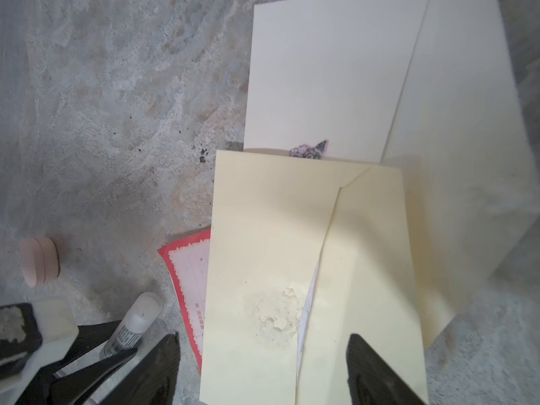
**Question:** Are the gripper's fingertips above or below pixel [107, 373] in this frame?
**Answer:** Above.

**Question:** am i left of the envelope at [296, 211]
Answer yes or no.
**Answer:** Yes.

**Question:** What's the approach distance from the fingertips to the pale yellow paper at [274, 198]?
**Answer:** 9.6 centimetres.

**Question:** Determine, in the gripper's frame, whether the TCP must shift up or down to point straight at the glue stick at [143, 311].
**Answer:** Down.

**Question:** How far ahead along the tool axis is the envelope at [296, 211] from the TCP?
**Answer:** 8.6 centimetres.

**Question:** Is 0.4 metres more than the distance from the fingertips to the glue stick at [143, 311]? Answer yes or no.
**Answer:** Yes.

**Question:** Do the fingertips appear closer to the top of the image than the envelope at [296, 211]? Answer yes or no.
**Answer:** No.

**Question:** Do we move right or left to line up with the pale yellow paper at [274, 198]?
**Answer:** Right.

